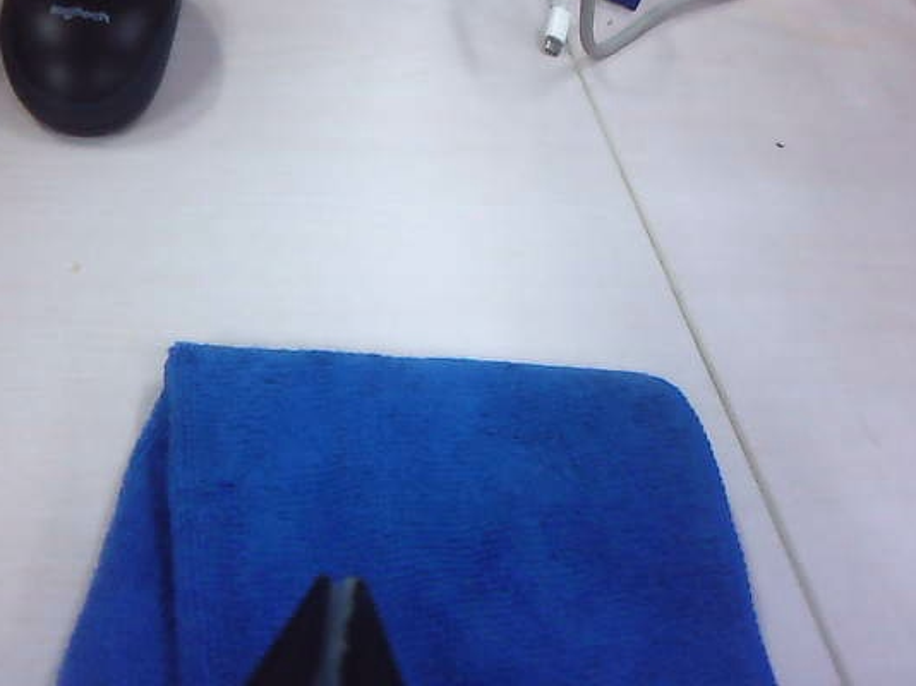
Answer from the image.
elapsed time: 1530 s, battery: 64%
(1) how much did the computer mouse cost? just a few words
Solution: can't tell from the photo
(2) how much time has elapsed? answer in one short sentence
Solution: the elapsed time is 1530 s.
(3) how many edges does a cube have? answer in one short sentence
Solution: a cube has 12 edges.
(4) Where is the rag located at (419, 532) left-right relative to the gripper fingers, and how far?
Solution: right 9 millimetres
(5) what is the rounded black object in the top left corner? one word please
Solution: mouse
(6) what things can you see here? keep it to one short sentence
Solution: there's a folded blue cloth, a black computer mouse, a white cable connector and a grey cable on a pale table.
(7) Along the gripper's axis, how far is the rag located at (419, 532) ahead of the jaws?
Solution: 81 millimetres
